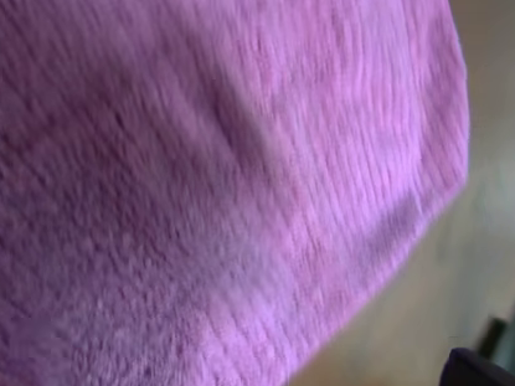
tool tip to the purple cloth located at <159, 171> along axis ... 3.1 cm
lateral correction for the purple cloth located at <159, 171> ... Left
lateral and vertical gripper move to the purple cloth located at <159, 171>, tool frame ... Left by 2.4 cm, up by 3.8 cm
